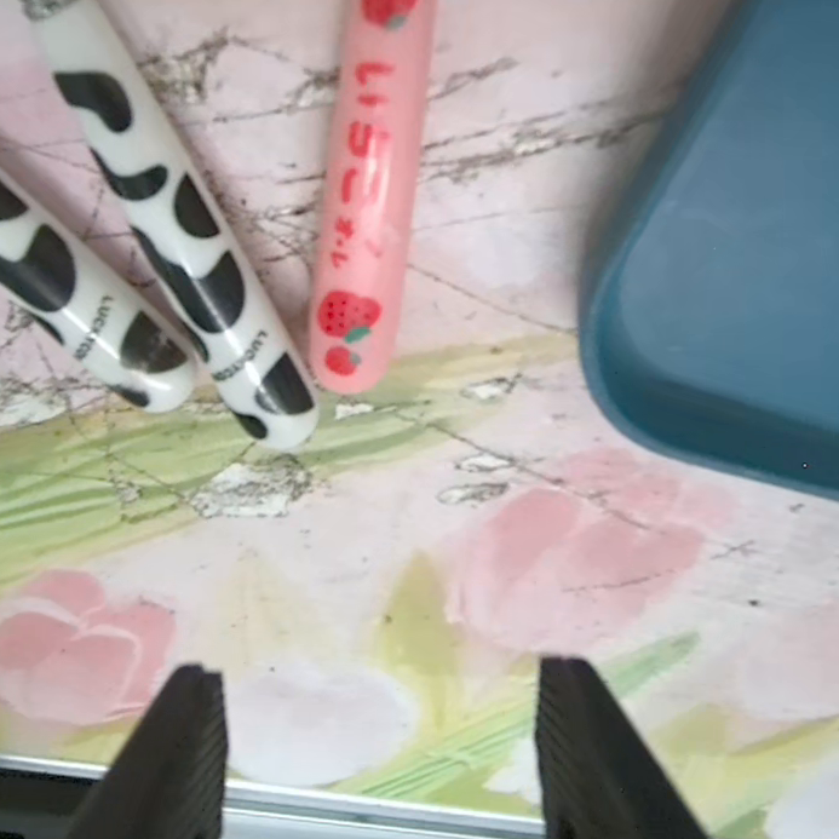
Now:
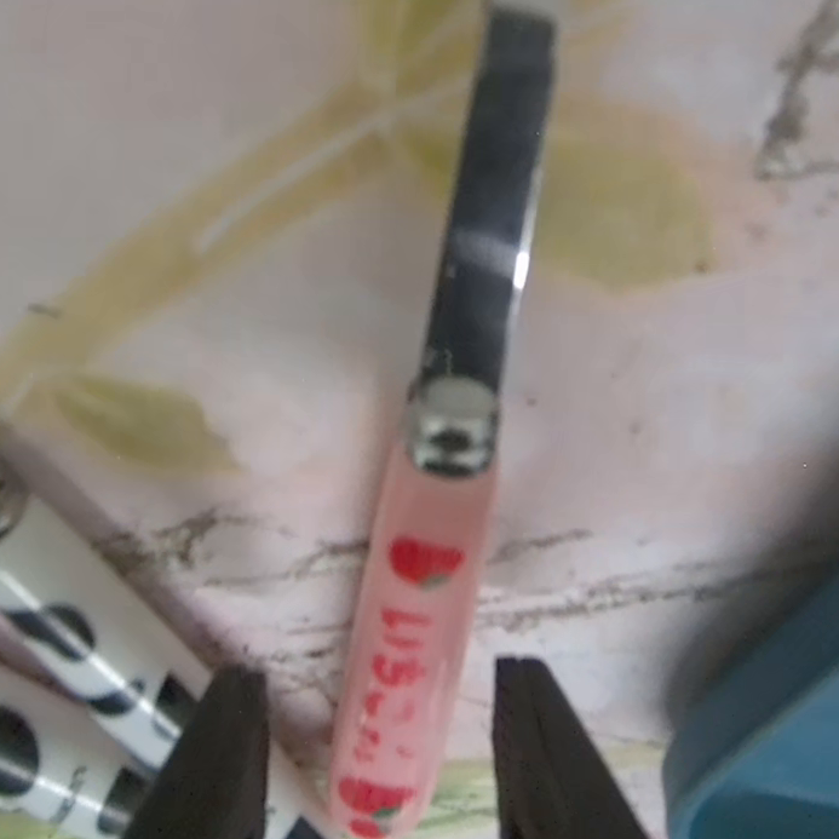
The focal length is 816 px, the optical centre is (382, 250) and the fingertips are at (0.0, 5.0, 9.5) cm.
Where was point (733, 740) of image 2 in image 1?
[621, 235]
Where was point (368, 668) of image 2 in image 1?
[344, 144]
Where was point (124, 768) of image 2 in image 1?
[139, 311]
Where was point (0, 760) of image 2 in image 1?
[40, 283]
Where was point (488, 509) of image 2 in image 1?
out of view
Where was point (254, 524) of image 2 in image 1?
[256, 47]
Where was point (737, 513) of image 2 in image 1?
[626, 41]
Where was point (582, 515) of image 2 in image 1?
[509, 41]
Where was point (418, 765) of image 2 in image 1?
[384, 269]
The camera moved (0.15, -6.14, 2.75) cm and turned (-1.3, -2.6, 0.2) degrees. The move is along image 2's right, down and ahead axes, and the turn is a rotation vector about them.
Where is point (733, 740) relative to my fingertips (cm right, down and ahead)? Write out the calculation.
In image 1: (621, 235)
Lens distortion: small
Without the rotation = (621, 235) rotated by (1.3, 2.6, -0.2) degrees = (662, 215)
Disparity in y = 215 − 740 = -525 px
Pixels from centre = 215 − 250 = -35 px
Depth = (focal length × move down − pixels from centre × move ahead) / disparity = (816 × (-6.14) − (-35) × 2.75) / (-525) = (-5010.24 − (-96.25)) / (-525) = -4913.99 / (-525) = 9.4 cm
Right of the camera ≈ 4.0 cm
Down from the camera ≈ 5.3 cm
Offset = (right, down, depth) − fingertips = (4.0, 5.3, 9.4) − (0.0, 5.0, 9.5) = (4.0, 0.3, -0.1) cm
Between the fingers? maybe
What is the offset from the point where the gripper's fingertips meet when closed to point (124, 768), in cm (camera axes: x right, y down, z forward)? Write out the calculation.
In image 1: (139, 311)
Lens distortion: small
Without the rotation = (139, 311) rotated by (1.3, 2.6, -0.2) degrees = (179, 293)
Disparity in y = 293 − 768 = -475 px
Pixels from centre = 293 − 250 = 43 px
Depth = (focal length × move down − pixels from centre × move ahead) / disparity = (816 × (-6.14) − 43 × 2.75) / (-475) = (-5010.24 − 118.25) / (-475) = -5128.49 / (-475) = 10.8 cm
Right of the camera ≈ -3.4 cm
Down from the camera ≈ 6.4 cm
Offset = (right, down, depth) − fingertips = (-3.4, 6.4, 10.8) − (0.0, 5.0, 9.5) = (-3.4, 1.4, 1.3) cm
Between the fingers? maybe
